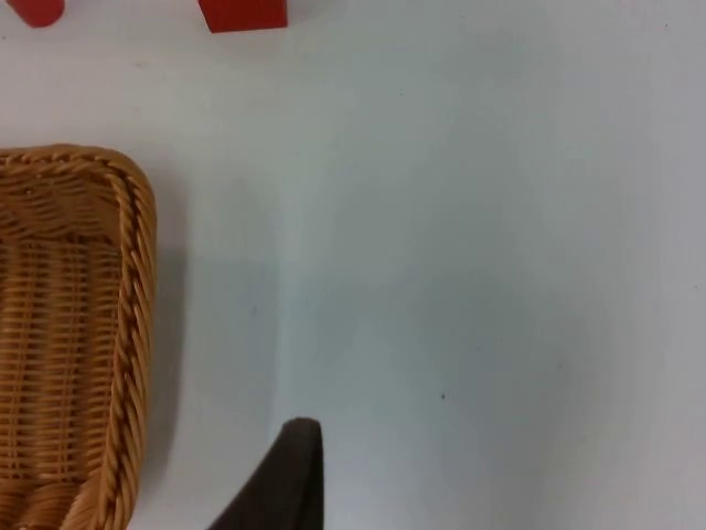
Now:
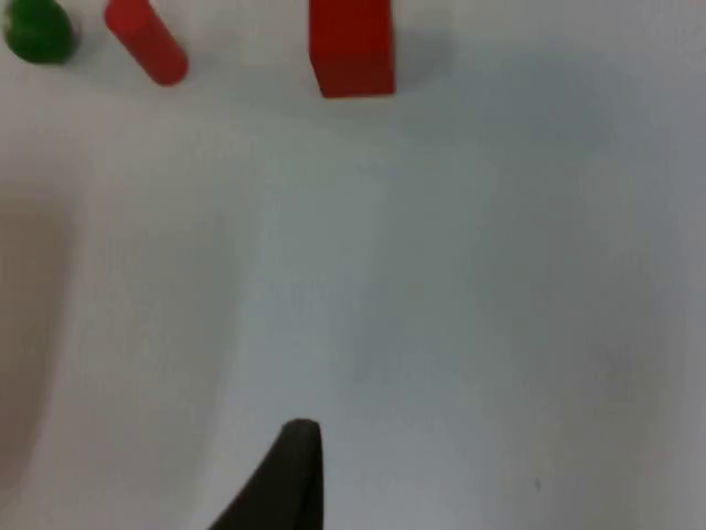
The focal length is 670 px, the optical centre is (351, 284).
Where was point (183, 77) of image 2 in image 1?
[60, 18]
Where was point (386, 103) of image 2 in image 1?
[280, 36]
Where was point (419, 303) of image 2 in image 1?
[325, 239]
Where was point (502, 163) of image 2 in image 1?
[401, 93]
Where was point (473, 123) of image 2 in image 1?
[370, 53]
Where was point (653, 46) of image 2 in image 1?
out of view
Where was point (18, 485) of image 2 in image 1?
out of view
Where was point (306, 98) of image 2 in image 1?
[194, 35]
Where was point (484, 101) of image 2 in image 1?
[380, 30]
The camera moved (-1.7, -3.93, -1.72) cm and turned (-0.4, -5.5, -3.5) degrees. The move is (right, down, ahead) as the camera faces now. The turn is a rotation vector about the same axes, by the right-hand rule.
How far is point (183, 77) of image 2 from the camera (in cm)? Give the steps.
Same point in image 1: (60, 18)
Lens distortion: small
With the camera's turn undone = (60, 18) rotated by (0.4, 5.5, 3.5) degrees = (149, 7)
Shift in y = 7 - 77 = -70 px
Pixels from centre = 7 - 284 = -277 px
Depth = (focal length × move down - pixels from centre × move ahead) / shift = (670 × (-3.93) - (-277) × (-1.72)) / (-70) = (-2633.1 - 476.44) / (-70) = -3109.54 / (-70) = 44.4 cm
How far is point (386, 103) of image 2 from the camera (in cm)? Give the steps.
Same point in image 1: (280, 36)
Lens distortion: small
With the camera's turn undone = (280, 36) rotated by (0.4, 5.5, 3.5) degrees = (360, 30)
Shift in y = 30 - 103 = -73 px
Pixels from centre = 30 - 284 = -254 px
Depth = (focal length × move down - pixels from centre × move ahead) / shift = (670 × (-3.93) - (-254) × (-1.72)) / (-73) = (-2633.1 - 436.88) / (-73) = -3069.98 / (-73) = 42.1 cm
